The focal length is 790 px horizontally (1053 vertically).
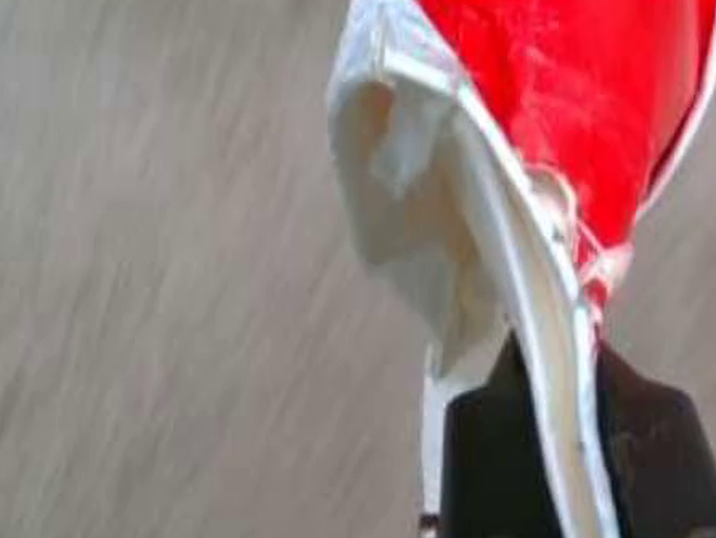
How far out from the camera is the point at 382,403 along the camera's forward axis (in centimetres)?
22.5

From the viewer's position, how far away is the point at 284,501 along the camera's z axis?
21.5cm

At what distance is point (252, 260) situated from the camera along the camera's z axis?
0.802 ft

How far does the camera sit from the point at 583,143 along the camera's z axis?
11.5 centimetres

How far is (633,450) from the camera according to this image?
4.08 inches

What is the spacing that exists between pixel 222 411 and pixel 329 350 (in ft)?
0.107

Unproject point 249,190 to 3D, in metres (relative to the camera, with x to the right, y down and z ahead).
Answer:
(-0.032, -0.018, 0.254)

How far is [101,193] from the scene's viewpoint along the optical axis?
255 mm

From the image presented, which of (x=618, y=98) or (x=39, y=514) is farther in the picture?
(x=39, y=514)

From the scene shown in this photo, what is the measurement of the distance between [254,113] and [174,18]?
0.133 ft

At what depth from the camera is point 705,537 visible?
87 millimetres

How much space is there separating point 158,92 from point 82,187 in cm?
3.4

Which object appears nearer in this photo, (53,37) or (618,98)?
(618,98)

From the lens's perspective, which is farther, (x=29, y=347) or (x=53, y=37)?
(x=53, y=37)

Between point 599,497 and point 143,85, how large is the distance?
21.0 cm

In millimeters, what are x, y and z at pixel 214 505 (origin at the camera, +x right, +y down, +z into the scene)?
(-38, 48, 215)

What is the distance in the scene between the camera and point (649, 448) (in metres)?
0.104

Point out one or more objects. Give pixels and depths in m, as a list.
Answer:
- red-and-white carton (548, 73): 0.118 m
